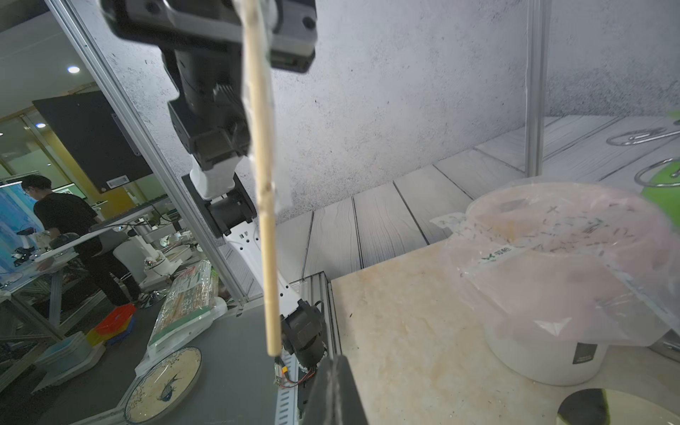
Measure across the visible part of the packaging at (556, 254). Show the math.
Actual size ~ 22.1 cm
Edge pixels: (552, 341), (560, 182)
Size in the image = sqrt((560 - 552)**2 + (341 - 182)**2) = 159 px
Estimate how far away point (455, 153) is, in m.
0.693
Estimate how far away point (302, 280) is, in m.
0.785
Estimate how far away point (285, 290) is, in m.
0.476
